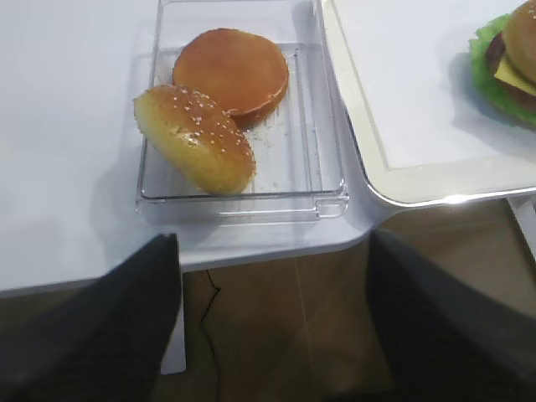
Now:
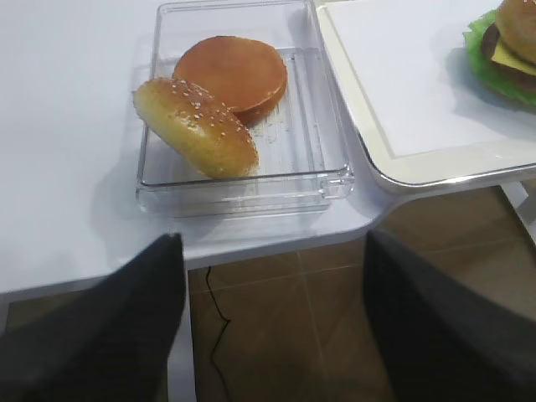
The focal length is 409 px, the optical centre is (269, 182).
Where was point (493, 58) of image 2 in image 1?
[496, 74]
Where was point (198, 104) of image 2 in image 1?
[199, 119]
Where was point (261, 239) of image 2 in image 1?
[256, 248]
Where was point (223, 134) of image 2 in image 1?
[222, 151]
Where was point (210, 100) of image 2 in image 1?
[211, 111]
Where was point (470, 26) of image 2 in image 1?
[477, 33]
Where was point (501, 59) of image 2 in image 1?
[504, 77]
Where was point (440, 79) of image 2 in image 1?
[442, 87]
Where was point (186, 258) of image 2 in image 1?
[181, 262]
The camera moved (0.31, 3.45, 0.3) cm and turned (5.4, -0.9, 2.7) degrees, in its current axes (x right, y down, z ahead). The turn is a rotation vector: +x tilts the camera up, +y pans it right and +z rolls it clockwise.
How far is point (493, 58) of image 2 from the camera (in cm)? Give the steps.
Same point in image 1: (496, 74)
Lens distortion: small
Corrected for the turn = (496, 74) rotated by (-5.4, 0.9, -2.7) degrees = (495, 103)
Shift in y = 103 - 58 = 45 px
Pixels from centre = 103 - 182 = -79 px
Depth = (focal length × move down - pixels from centre × move ahead) / shift = (409 × 3.45 - (-79) × 0.3) / 45 = (1411.05 - (-23.7)) / 45 = 1434.75 / 45 = 31.9 cm
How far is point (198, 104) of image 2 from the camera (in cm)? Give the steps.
Same point in image 1: (199, 119)
Lens distortion: small
Corrected for the turn = (199, 119) rotated by (-5.4, 0.9, -2.7) degrees = (204, 161)
Shift in y = 161 - 104 = 57 px
Pixels from centre = 161 - 182 = -21 px
Depth = (focal length × move down - pixels from centre × move ahead) / shift = (409 × 3.45 - (-21) × 0.3) / 57 = (1411.05 - (-6.3)) / 57 = 1417.35 / 57 = 24.9 cm
